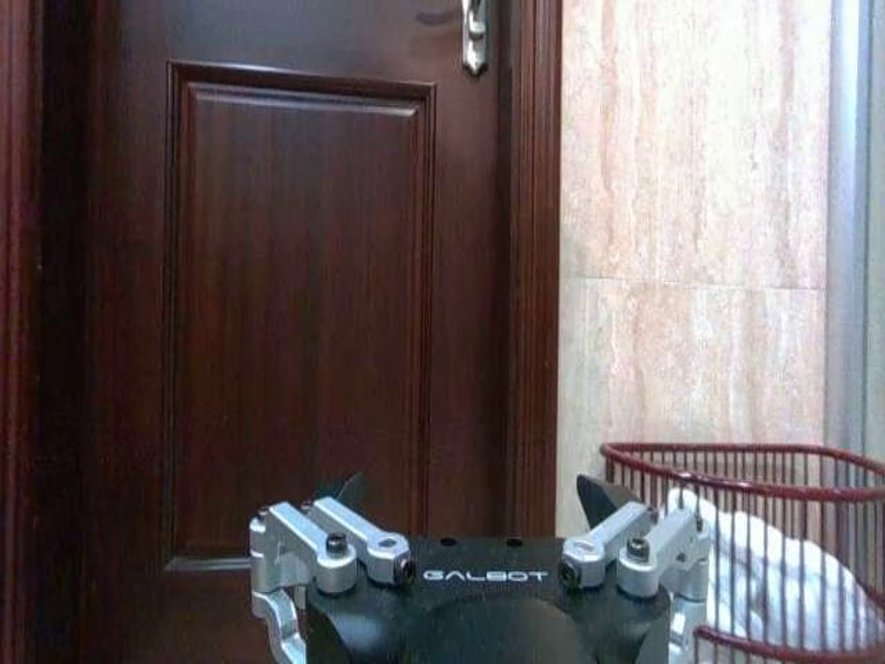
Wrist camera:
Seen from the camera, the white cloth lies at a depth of 52.6 cm.
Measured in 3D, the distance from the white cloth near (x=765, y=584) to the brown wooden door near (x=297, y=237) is 75.9 cm.
